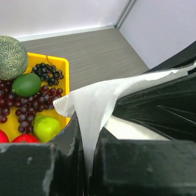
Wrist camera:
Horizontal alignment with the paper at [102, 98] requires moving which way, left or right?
Right.
